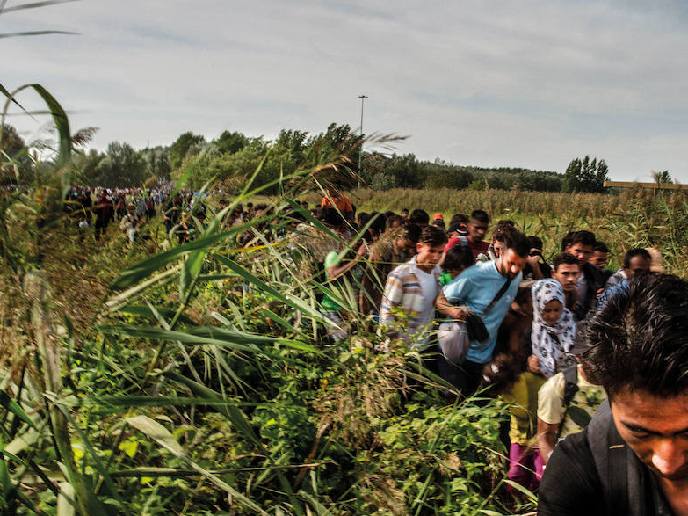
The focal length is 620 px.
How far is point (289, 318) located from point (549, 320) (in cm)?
256

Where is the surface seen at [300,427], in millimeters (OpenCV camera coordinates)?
(-154, 651, 2479)

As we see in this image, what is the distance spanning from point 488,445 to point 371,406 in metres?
0.64

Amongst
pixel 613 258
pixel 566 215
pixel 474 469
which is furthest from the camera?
pixel 566 215

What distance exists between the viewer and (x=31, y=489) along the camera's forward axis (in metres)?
1.63

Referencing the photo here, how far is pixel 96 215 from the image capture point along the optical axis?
8.38 feet

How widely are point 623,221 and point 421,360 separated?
29.2ft

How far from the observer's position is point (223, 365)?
6.77 ft

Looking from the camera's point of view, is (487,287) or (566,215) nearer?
(487,287)

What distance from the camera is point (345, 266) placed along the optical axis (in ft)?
8.56

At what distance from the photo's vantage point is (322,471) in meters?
2.60

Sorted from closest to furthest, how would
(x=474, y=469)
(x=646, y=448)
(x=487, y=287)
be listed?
(x=646, y=448)
(x=474, y=469)
(x=487, y=287)

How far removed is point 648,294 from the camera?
1433 millimetres

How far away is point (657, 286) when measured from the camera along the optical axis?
1.44m

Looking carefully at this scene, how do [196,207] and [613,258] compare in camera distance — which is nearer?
[196,207]

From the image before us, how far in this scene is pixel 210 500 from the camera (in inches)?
88.2

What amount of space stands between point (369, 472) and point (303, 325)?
0.77 meters

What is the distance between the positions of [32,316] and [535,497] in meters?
1.69

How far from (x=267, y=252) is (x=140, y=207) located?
0.60 meters

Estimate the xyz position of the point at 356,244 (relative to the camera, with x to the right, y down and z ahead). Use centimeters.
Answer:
(7, -6, 287)

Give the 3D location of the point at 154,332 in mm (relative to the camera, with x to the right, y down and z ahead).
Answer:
(-443, 175, 1563)

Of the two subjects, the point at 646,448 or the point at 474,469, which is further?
the point at 474,469

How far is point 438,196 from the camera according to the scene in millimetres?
28133
